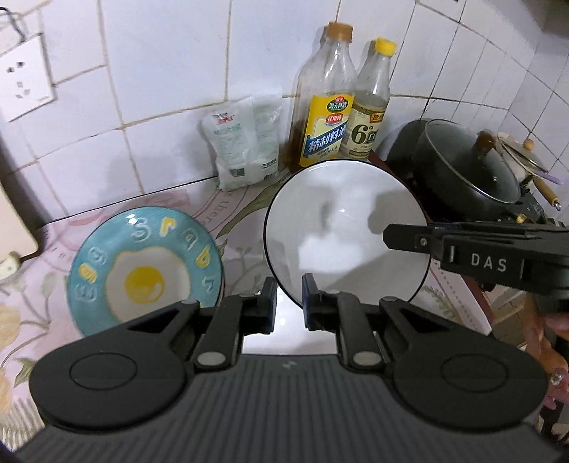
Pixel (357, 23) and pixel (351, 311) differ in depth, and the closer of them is pixel (351, 311).
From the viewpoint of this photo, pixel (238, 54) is 290 mm away.
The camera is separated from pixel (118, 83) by 244 mm.
